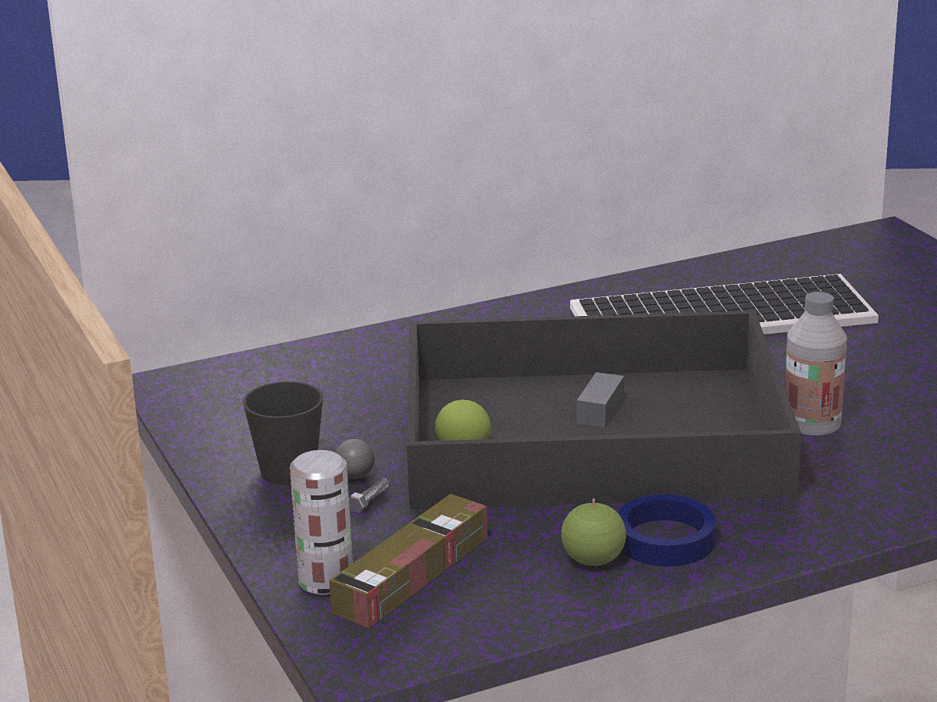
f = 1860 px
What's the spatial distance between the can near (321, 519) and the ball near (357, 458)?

Somewhere around 0.22 meters.

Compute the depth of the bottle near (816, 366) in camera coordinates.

2.00 meters or so.

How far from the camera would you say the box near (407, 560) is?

It's about 1.76 meters away.

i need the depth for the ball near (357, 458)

Estimated at 1.95 meters.

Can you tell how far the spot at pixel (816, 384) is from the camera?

I'd estimate 2.01 meters.

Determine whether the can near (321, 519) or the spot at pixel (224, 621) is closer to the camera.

It's the can near (321, 519).

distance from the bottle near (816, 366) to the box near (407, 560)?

Straight line: 0.53 meters.

